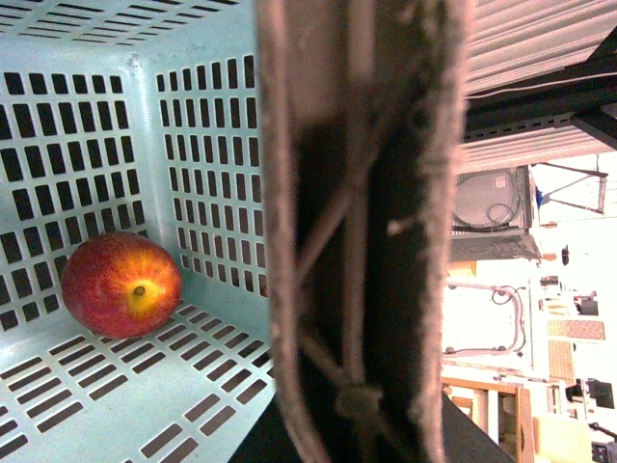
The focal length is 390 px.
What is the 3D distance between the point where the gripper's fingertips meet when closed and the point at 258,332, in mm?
212

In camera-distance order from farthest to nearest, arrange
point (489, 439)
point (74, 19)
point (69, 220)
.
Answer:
point (69, 220) > point (74, 19) > point (489, 439)

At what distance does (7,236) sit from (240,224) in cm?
15.2

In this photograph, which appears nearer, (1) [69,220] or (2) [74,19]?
(2) [74,19]

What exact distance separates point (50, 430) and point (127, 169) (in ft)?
0.608

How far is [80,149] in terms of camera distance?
0.895ft

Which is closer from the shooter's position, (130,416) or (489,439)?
(489,439)

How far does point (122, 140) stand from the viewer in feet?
0.971

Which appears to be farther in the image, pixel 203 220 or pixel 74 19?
pixel 203 220

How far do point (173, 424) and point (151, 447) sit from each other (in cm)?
1.7

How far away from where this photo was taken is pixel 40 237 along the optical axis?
26.6 centimetres

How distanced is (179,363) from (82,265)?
3.64 inches

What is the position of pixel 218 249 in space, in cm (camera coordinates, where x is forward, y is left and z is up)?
(30.2, 7.1, -1.0)

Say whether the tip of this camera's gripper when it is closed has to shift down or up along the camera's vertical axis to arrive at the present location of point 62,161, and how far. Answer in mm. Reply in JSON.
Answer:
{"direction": "up", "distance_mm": 73}

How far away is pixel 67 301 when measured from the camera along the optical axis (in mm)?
244

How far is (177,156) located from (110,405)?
0.590 ft

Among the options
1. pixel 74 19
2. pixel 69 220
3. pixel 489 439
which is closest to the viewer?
pixel 489 439

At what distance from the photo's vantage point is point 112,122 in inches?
11.27

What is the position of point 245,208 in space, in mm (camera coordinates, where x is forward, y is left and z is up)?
(274, 45, 19)

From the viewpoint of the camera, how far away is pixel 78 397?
239mm

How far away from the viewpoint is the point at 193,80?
0.886ft

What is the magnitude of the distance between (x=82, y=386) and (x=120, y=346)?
0.121 ft

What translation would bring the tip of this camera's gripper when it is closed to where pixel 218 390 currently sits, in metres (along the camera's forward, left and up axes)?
(0.149, 0.068, -0.079)

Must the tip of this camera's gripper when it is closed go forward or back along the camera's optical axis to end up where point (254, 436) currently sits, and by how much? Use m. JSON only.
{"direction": "back", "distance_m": 0.043}

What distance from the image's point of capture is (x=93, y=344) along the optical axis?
280 millimetres

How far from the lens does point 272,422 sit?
61mm

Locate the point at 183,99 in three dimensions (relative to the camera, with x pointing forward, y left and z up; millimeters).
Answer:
(280, 91, 99)
